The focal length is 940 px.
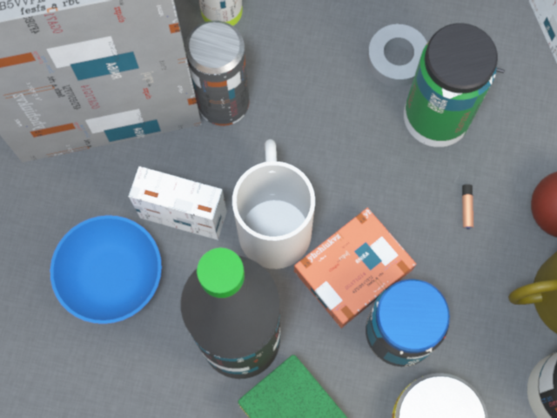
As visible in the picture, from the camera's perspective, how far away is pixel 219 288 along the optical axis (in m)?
0.607

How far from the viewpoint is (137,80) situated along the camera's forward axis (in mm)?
831

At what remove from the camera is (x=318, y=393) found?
2.786ft

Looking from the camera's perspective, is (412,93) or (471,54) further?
(412,93)

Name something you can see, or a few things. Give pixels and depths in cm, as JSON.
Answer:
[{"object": "bottle", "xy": [232, 313], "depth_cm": 67.0}, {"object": "battery", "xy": [467, 206], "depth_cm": 92.4}]

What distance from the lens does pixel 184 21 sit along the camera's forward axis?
0.995 metres

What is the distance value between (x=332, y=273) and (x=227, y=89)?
0.654 ft

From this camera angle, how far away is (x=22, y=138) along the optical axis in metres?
0.893

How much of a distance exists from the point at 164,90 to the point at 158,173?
7.7 centimetres

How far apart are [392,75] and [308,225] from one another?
21.5 cm

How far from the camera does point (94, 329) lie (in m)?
0.903

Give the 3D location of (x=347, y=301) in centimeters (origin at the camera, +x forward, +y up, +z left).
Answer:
(88.0, -8.7, -6.5)

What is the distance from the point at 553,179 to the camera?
88.4 centimetres

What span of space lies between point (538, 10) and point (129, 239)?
0.488 metres

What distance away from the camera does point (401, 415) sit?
2.768ft

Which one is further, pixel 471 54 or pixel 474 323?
pixel 474 323

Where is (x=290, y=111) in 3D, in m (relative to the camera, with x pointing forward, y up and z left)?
(0.965, 0.101, -0.012)

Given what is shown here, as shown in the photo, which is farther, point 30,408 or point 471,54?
point 30,408
